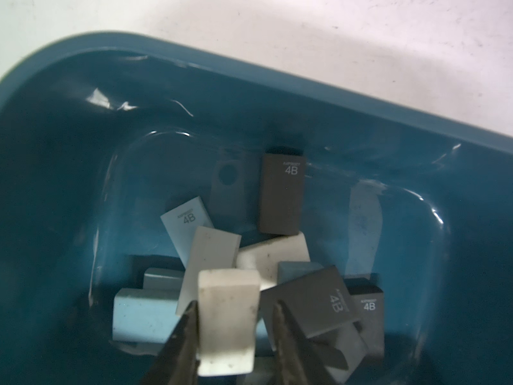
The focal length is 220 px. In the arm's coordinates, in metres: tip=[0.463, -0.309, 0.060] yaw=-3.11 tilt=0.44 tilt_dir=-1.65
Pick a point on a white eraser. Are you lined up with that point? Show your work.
White eraser: at (226, 333)
Where the gripper would land: (238, 311)
Gap right in the image ≈ -0.005 m
Gap up in the image ≈ -0.001 m
Image right, in the arm's axes = (cos(yaw), sin(yaw)) = (cos(-3.11), sin(-3.11)) = (-1.000, -0.032)
Image up, in the arm's axes = (-sin(yaw), cos(yaw)) = (0.032, -1.000)
Move = gap right × image right + gap up × image up = -0.005 × (-1.000, -0.032) + (-0.001) × (0.032, -1.000) = (0.005, 0.001) m
Goal = tip + move = (0.463, -0.309) + (0.005, 0.001) = (0.468, -0.308) m
Distance to move = √(0.005² + 0.001²) = 0.005 m
Lined up (within 0.02 m)? 0.005 < 0.02, so yes
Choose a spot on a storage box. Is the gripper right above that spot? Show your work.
Storage box: at (333, 96)
Where the gripper would land: (238, 311)
Gap right in the image ≈ 0.031 m
Gap up in the image ≈ 0.080 m
Image right, in the arm's axes = (cos(yaw), sin(yaw)) = (cos(-3.11), sin(-3.11)) = (-1.000, -0.032)
Image up, in the arm's axes = (-sin(yaw), cos(yaw)) = (0.032, -1.000)
Move = gap right × image right + gap up × image up = 0.031 × (-1.000, -0.032) + 0.080 × (0.032, -1.000) = (-0.028, -0.081) m
Goal = tip + move = (0.463, -0.309) + (-0.028, -0.081) = (0.435, -0.390) m
Distance to move = √((-0.028)² + (-0.081)²) = 0.086 m
Lined up (within 0.02 m)? 0.086 ≥ 0.02, so no
